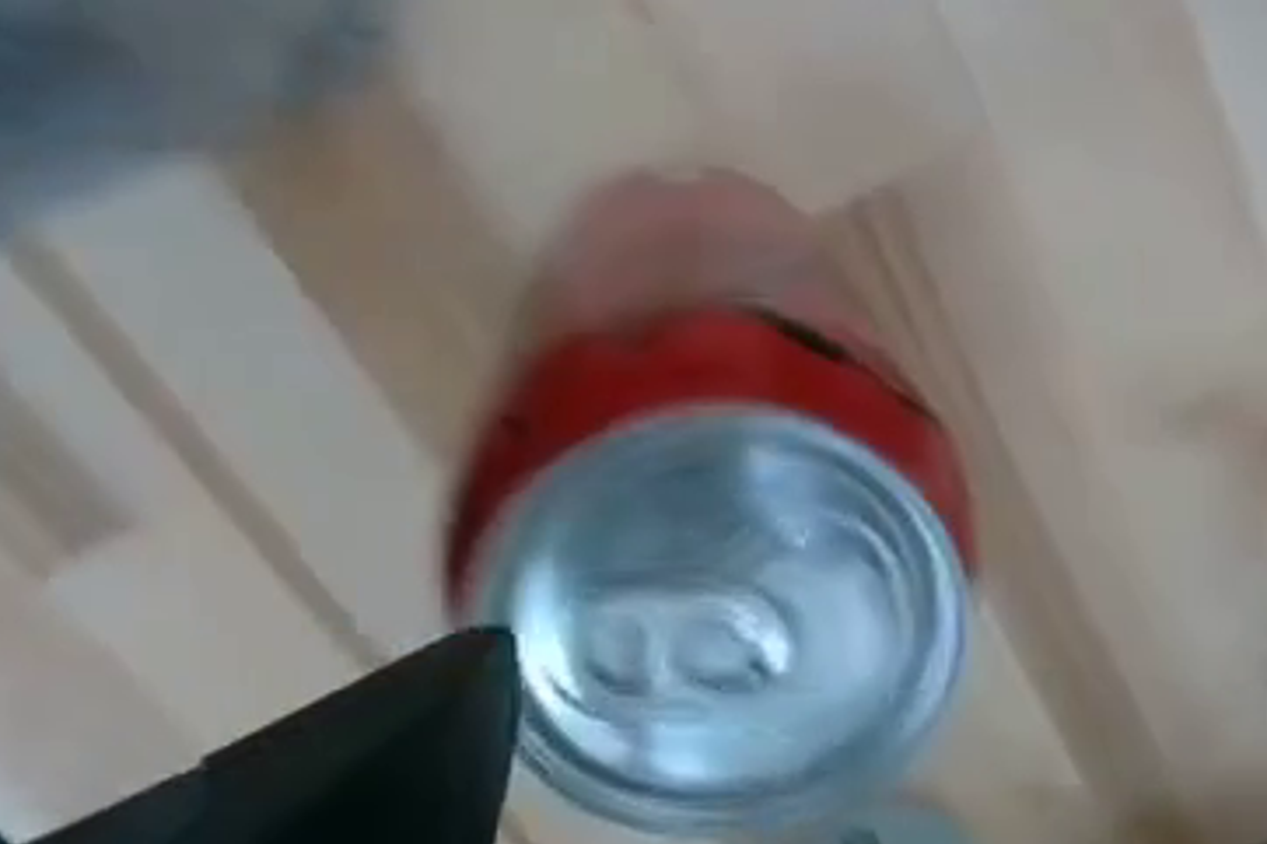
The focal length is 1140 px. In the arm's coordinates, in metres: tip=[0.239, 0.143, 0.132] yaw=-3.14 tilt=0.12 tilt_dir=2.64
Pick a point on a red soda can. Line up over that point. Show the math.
Red soda can: at (712, 600)
Going straight down, the gripper lands at: (880, 591)
Offset right in the image ≈ -0.019 m
Offset up in the image ≈ 0.001 m
Image right, in the arm's axes = (cos(yaw), sin(yaw)) = (cos(-3.14), sin(-3.14)) = (-1.000, -0.002)
Image up, in the arm's axes = (-sin(yaw), cos(yaw)) = (0.002, -1.000)
Move = offset right × image right + offset up × image up = -0.019 × (-1.000, -0.002) + 0.001 × (0.002, -1.000) = (0.019, -0.001) m
Goal = tip + move = (0.239, 0.143) + (0.019, -0.001) = (0.258, 0.142) m
Distance to move = √(0.019² + (-0.001)²) = 0.019 m
Lined up already (within 0.02 m)? 0.019 < 0.02, so yes
